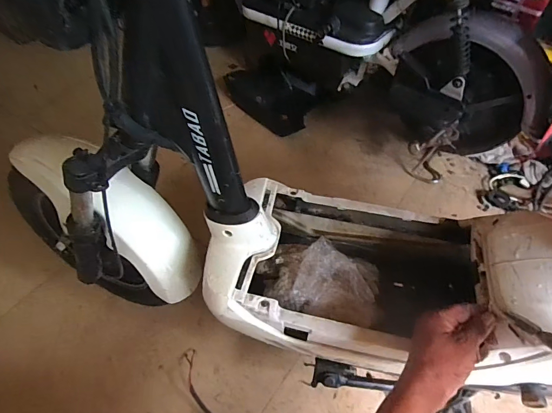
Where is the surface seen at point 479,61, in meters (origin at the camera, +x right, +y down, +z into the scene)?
(0.486, -0.346, 0.878)

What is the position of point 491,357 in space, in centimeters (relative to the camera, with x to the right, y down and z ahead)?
(27.9, 19.5, 47.8)

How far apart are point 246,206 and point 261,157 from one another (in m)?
0.632

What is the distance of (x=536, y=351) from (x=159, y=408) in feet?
2.168

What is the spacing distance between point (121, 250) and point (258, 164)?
0.578 meters

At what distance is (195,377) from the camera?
753 millimetres

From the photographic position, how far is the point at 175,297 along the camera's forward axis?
0.653 m

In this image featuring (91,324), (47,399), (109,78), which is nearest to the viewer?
(109,78)

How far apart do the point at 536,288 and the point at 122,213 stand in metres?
0.588

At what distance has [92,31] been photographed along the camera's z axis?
327 millimetres

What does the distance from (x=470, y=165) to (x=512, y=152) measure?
122 millimetres

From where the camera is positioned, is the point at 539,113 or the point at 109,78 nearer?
the point at 109,78

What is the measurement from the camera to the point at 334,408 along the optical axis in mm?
736

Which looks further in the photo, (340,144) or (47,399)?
(340,144)

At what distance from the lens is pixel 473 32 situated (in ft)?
2.709

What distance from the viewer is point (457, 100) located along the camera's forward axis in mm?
915

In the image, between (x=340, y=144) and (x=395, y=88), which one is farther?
(x=340, y=144)

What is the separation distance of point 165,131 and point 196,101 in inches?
2.62

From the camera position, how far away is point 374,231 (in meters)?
0.719

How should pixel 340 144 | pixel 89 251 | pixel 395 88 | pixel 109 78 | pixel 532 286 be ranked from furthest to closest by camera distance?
pixel 340 144
pixel 395 88
pixel 89 251
pixel 532 286
pixel 109 78

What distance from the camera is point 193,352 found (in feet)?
2.588

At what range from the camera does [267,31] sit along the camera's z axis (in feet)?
3.877

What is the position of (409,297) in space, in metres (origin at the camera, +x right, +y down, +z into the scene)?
(0.269, 0.184, 0.744)
